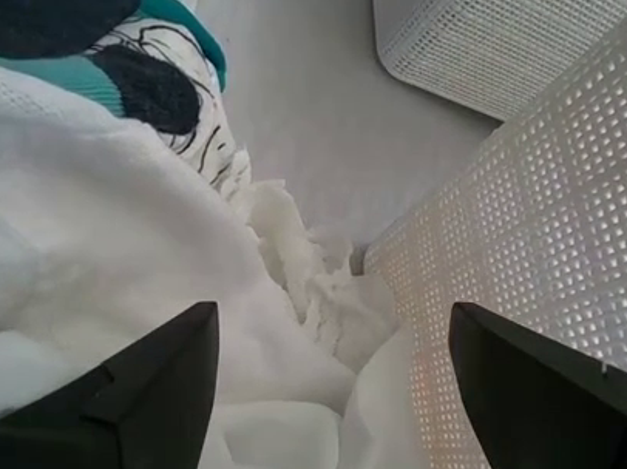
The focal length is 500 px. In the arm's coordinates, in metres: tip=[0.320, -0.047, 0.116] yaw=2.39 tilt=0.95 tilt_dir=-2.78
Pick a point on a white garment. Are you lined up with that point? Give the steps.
White garment: pixel (27, 247)
Where the gripper would land if lowered straight down: (227, 377)
Gap right in the picture: about -0.063 m
Gap up in the picture: about 0.011 m
Picture right, in the arm's axes = (cos(yaw), sin(yaw)) = (cos(2.39), sin(2.39)) = (-0.731, 0.683)
Picture up, in the arm's axes = (-sin(yaw), cos(yaw)) = (-0.683, -0.731)
Move = gap right * picture right + gap up * picture up = -0.063 * (-0.731, 0.683) + 0.011 * (-0.683, -0.731) = (0.039, -0.051) m
Goal = tip + move = (0.320, -0.047) + (0.039, -0.051) = (0.359, -0.098) m
Length of the move = sqrt(0.039^2 + (-0.051)^2) = 0.064 m
Lined up (within 0.02 m)? 0.064 >= 0.02, so no
